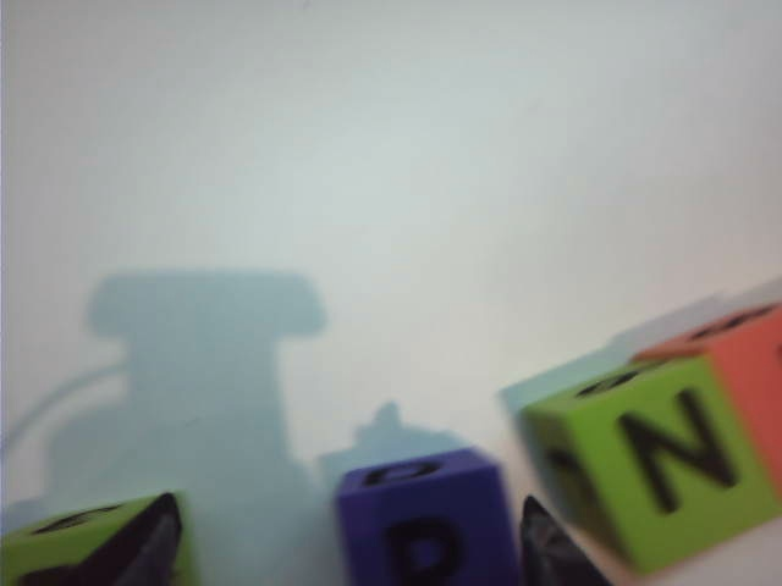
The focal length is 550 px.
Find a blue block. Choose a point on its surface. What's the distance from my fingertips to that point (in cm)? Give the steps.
Where the fingertips would meet: at (347, 516), depth: about 9.5 cm
Blue block: at (424, 519), depth: about 15.8 cm
Ahead = object depth - fingertip depth = 15.8 - 9.5 = 6.3 cm
Right of the fingertips: about 1.6 cm
Down from the fingertips: about 2.6 cm
Straight-line distance = sqrt(ahead^2 + right^2 + down^2) = sqrt(6.3^2 + 1.6^2 + 2.6^2) = 7.0 cm
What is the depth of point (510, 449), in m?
0.213
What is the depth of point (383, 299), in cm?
22.0
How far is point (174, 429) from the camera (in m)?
0.210
